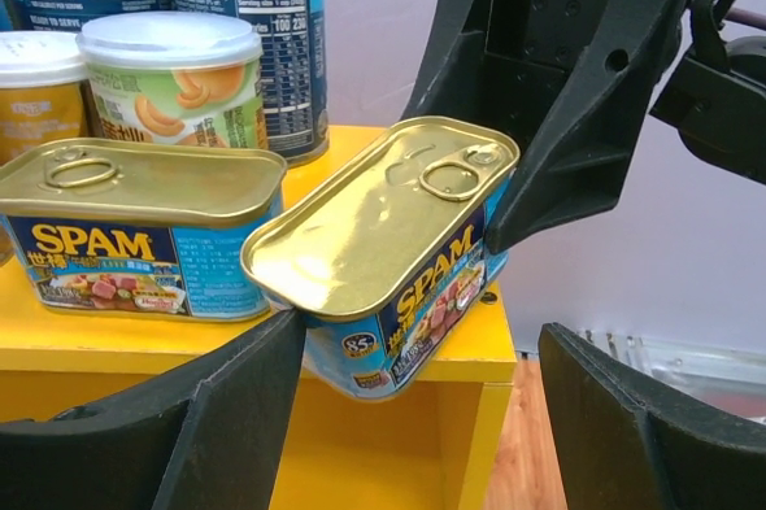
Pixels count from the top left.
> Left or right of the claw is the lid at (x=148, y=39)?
left
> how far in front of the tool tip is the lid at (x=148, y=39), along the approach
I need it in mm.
114 millimeters
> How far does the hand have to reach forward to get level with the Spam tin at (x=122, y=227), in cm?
3.5 centimeters
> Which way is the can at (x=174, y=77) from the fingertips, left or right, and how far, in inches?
4.0 inches to the left
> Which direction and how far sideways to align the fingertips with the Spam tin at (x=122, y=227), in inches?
4.0 inches to the left
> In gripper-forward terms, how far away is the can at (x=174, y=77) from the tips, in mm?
103 millimeters
